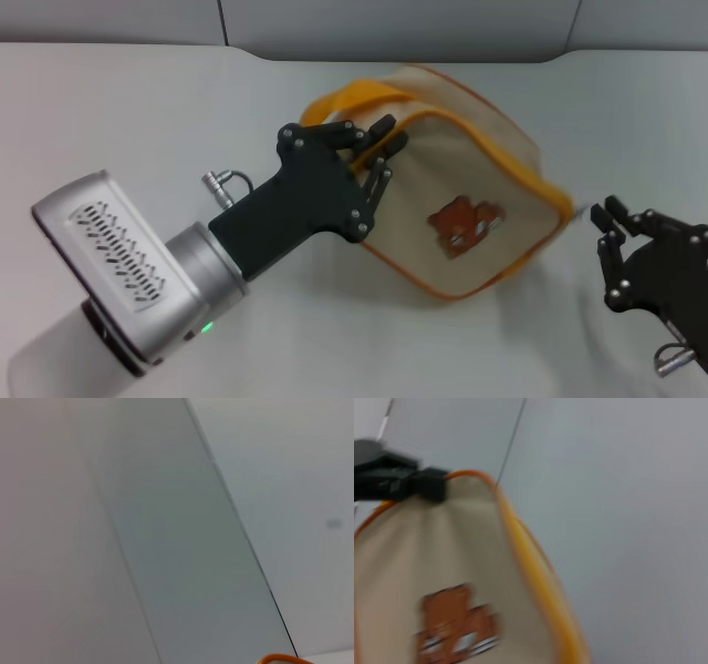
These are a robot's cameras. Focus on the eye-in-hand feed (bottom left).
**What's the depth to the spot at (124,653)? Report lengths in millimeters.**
About 503 millimeters.

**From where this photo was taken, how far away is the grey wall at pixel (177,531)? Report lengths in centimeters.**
About 69 centimeters.

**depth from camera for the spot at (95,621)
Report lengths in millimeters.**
About 489 millimeters.

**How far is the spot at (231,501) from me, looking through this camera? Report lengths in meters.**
About 0.88 meters.

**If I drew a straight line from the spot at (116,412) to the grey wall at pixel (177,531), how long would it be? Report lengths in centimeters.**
About 27 centimeters.

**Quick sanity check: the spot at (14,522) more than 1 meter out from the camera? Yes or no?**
No.

